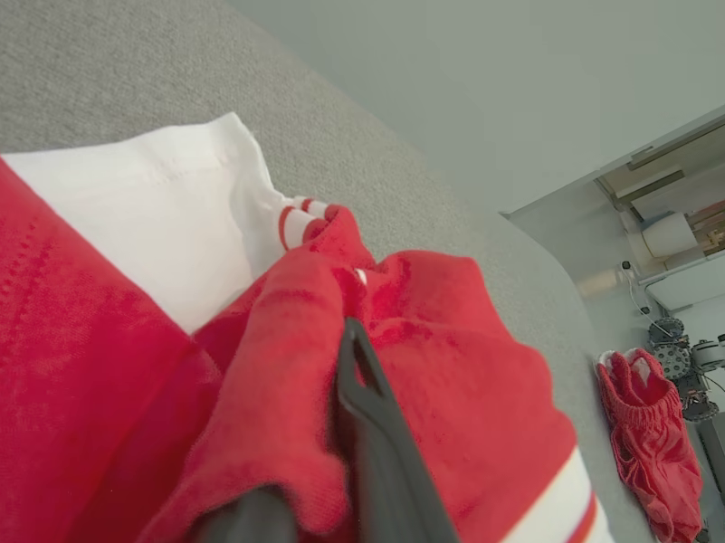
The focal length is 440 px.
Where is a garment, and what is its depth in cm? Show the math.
Location: (658, 465)
Edge pixels: (625, 354), (680, 541)
Size in the image = sqrt((680 - 625)^2 + (541 - 354)^2) = 195 px
True size ≈ 17.8 cm
Distance = focal length * true size / size in the image = 440 * 17.8 / 195 = 40.2 cm
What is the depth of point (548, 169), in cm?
76.2
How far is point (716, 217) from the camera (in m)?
3.529
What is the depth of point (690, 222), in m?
3.630
